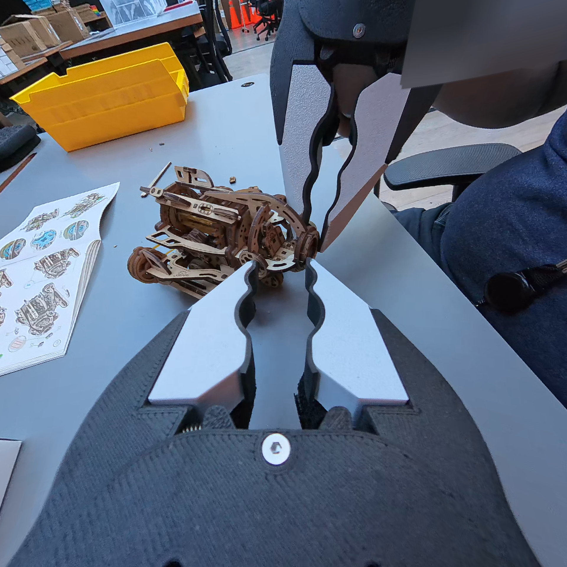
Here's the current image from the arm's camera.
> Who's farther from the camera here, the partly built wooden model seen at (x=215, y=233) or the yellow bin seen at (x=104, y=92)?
The yellow bin
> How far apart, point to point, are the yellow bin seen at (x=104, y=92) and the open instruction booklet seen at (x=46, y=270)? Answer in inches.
~15.8 in
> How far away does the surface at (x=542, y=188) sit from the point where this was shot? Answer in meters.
~0.192 m
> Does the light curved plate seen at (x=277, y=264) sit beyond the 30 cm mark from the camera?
No
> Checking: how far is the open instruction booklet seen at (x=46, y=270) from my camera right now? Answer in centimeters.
~25.9 cm
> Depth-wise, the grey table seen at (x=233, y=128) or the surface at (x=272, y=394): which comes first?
The surface at (x=272, y=394)
